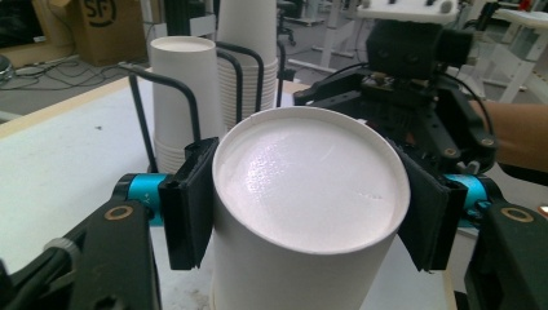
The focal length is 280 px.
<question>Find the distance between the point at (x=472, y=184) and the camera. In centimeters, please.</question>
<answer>The point at (x=472, y=184) is at a depth of 8.1 cm.</answer>
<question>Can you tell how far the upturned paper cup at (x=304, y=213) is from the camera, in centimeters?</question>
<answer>The camera is separated from the upturned paper cup at (x=304, y=213) by 7.5 cm.</answer>
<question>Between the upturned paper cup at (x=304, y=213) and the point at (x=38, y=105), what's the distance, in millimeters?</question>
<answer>Measured point to point, the upturned paper cup at (x=304, y=213) and the point at (x=38, y=105) are 2146 mm apart.</answer>
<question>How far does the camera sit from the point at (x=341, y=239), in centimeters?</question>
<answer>In this image, the depth of the point at (x=341, y=239) is roughly 7.1 cm.</answer>
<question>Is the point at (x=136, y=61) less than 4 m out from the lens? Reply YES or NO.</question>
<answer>YES</answer>
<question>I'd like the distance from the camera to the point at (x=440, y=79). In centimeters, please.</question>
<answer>The z-distance from the camera to the point at (x=440, y=79) is 18.8 cm.</answer>
